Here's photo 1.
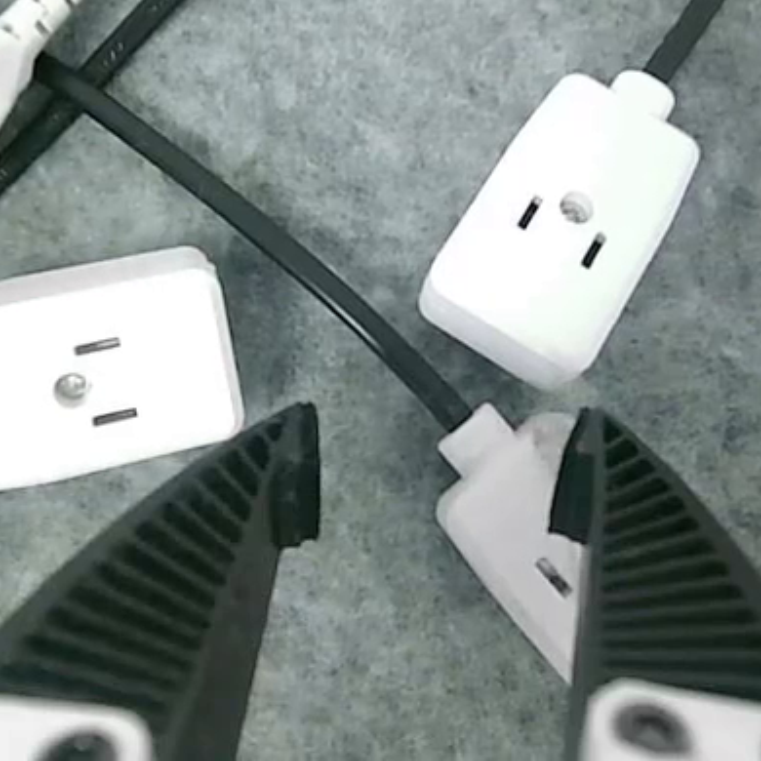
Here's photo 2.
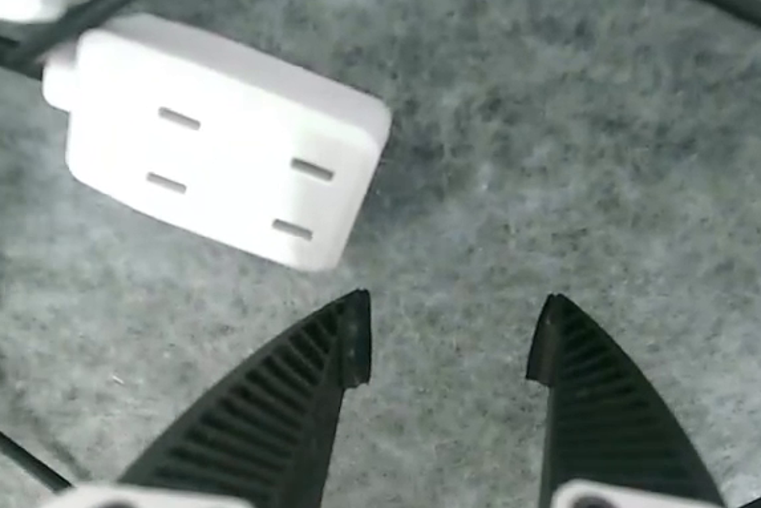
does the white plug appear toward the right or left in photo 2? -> left
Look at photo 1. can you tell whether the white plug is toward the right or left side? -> right
